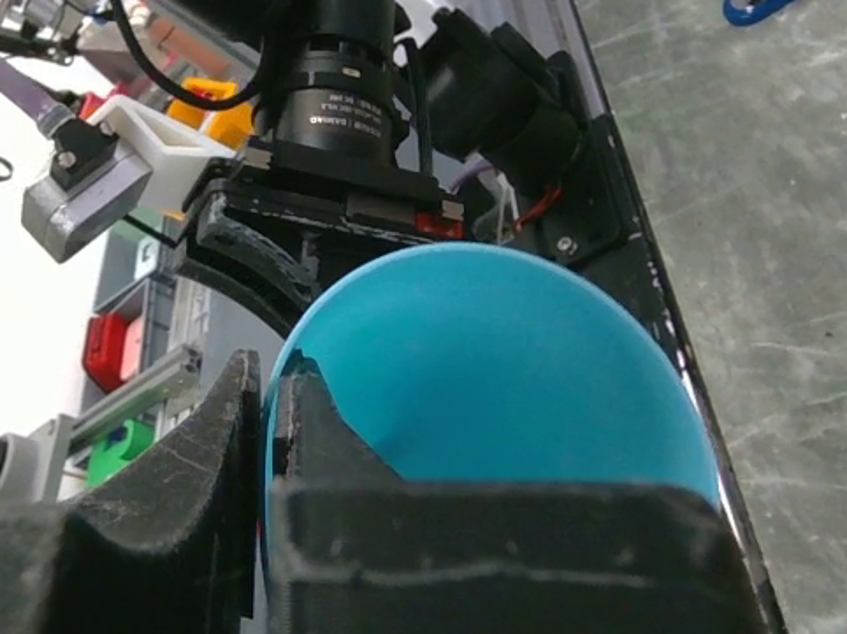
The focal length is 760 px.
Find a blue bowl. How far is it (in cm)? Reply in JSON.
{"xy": [501, 380], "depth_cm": 16.7}
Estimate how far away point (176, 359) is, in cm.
86.0
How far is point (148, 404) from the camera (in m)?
0.890
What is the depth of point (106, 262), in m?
3.228
